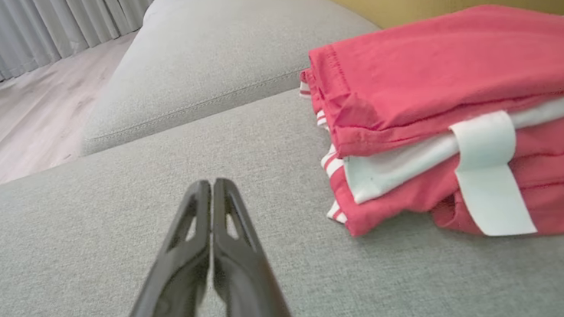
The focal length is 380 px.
Query: Distance of the spot at pixel (154,158) from camera < 70 centimeters? Write 1 for yes and 0 for no.
Result: 1
Query: What's the length of the vector from the spot at pixel (154,158) to the spot at pixel (267,209) in cm?
Result: 16.0 centimeters.
Query: From the spot at pixel (441,154), how far is the spot at pixel (454,57) in cm?
Result: 7.1 centimeters.
Query: Give the 3D distance separating the spot at pixel (106,77) and the spot at pixel (404,236). Measure in cm.
Result: 240.0 centimeters.
Query: Now determine: the spot at pixel (516,113) or the spot at pixel (106,77), which is farther from the camera?
Result: The spot at pixel (106,77).
Query: Which is nearer in depth, the spot at pixel (267,209) or the spot at pixel (404,236)?
Result: The spot at pixel (404,236).
